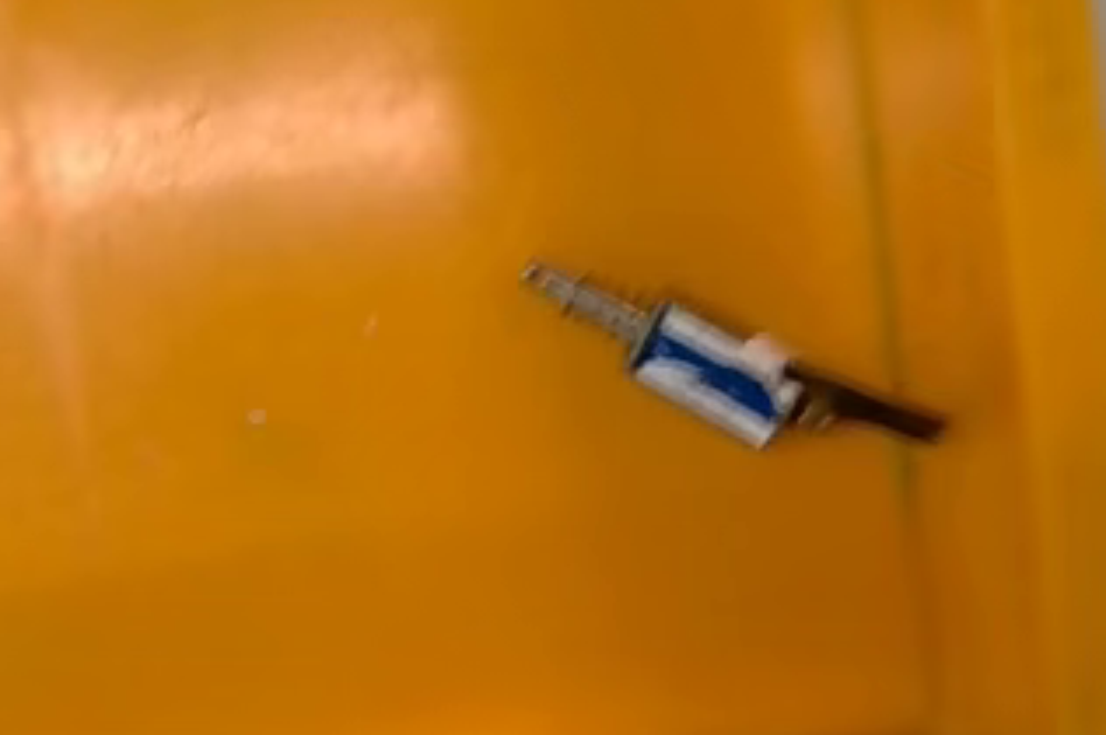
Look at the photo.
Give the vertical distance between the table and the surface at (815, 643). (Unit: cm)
0.0 centimeters

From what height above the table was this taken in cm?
25.8 centimeters

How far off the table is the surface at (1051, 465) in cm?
6.5 centimeters

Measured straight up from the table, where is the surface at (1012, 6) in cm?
6.5 centimeters

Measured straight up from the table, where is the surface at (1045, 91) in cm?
6.5 centimeters

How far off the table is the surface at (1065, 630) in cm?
6.5 centimeters

